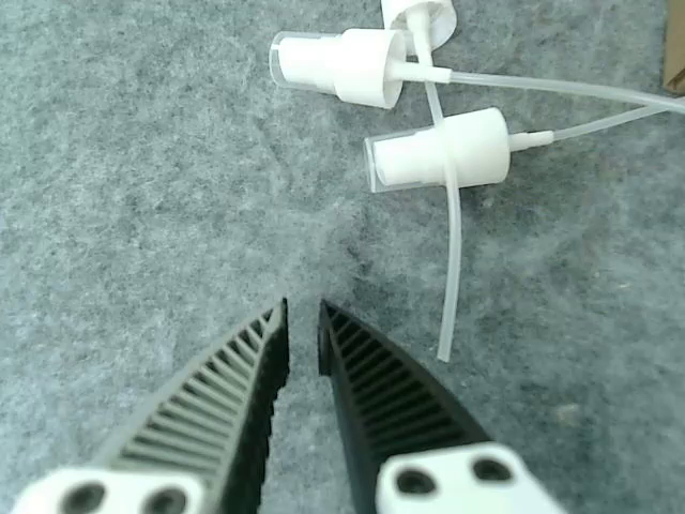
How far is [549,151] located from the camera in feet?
0.512

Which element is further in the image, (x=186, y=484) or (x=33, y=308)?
(x=33, y=308)

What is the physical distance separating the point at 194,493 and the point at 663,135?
0.167 metres

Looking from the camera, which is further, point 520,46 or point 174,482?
point 520,46

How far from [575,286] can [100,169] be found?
161 mm

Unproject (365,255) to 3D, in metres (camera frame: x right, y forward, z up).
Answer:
(0.008, 0.154, 0.002)

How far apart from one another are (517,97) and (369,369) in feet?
0.345

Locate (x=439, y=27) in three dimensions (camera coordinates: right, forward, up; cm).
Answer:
(3.2, 15.8, 7.7)

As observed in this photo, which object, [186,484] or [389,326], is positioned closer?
[186,484]

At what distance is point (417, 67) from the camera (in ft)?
0.469

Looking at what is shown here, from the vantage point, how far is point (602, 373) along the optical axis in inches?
5.65

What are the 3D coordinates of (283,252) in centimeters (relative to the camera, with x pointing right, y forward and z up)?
(-1.9, 15.7, 0.3)

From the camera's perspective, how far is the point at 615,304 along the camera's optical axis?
147mm

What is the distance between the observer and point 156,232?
0.162 m

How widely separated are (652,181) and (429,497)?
12.8 centimetres

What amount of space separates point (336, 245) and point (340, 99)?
4.7 cm

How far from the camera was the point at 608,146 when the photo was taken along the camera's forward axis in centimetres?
15.2

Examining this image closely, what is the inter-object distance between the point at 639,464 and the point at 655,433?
1.0cm

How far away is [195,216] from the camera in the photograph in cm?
16.1

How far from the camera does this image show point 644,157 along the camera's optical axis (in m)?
0.153

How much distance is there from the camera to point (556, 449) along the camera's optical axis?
141mm
